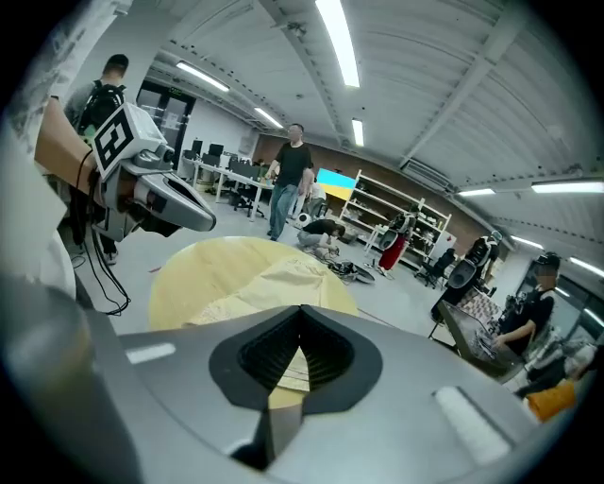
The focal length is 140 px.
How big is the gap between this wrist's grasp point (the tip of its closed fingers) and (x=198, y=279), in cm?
34.5

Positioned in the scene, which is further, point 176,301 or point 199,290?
point 199,290

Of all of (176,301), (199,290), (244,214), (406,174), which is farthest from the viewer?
(406,174)

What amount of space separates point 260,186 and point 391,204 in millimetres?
3554

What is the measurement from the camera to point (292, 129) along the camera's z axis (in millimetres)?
1726

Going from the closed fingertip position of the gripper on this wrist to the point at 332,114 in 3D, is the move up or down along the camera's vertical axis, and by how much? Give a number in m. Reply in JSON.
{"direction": "up", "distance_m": 2.951}

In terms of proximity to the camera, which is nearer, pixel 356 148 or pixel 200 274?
pixel 200 274

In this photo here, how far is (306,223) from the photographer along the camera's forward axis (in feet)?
11.008

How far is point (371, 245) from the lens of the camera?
3259 mm

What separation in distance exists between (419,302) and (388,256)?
1.098 m

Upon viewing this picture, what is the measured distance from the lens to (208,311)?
0.245 meters

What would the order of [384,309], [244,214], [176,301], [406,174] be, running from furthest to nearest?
[406,174] > [244,214] > [384,309] > [176,301]

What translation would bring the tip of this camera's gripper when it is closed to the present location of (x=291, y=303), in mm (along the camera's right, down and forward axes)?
(-24, 125, 244)

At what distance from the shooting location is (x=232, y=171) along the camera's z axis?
8.797 ft

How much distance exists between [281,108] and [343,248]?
13.998 feet

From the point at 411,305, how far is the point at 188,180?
6.437 meters

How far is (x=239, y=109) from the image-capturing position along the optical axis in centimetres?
372.7

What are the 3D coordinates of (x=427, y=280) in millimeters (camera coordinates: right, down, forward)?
(3424, 1218, 3061)

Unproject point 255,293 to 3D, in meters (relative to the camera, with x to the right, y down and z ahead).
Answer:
(-0.119, 0.144, 0.330)

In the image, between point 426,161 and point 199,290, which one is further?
point 426,161

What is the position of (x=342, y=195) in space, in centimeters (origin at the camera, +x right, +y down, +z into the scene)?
(127.0, -132.0, 443.8)

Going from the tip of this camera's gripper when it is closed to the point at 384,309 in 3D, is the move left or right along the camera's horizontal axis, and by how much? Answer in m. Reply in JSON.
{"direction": "right", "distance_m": 1.097}

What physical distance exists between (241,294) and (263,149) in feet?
21.833

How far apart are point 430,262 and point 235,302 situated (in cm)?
502.7

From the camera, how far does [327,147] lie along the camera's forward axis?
4.520m

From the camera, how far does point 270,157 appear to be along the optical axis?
5.421 metres

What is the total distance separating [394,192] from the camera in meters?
3.693
